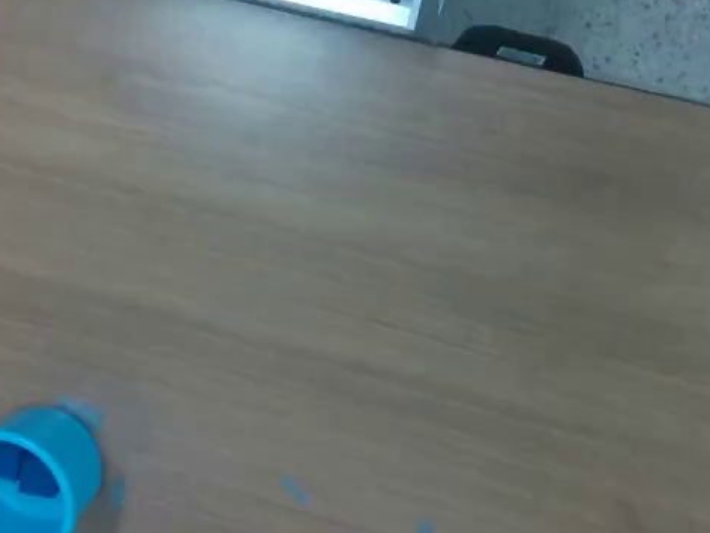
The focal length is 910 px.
**Question:** Report the depth value at the spot at (x=601, y=245). Give it in mm. Number only.
**Answer:** 588

**Question:** Tell me how far into the scene the spot at (x=667, y=292) sits, measured from the camera. Give it in mm. Number only.
**Answer:** 590

**Question:** In this picture, how far from the camera is the spot at (x=481, y=81) (mm)? Number only.
**Answer:** 577

**Question:** How far is the spot at (x=96, y=508) from where the picture was taken (mm)? Number only.
**Answer:** 652

**Question:** The spot at (x=5, y=496) is how far from the spot at (x=640, y=105) (mm)? Number only.
**Answer:** 504

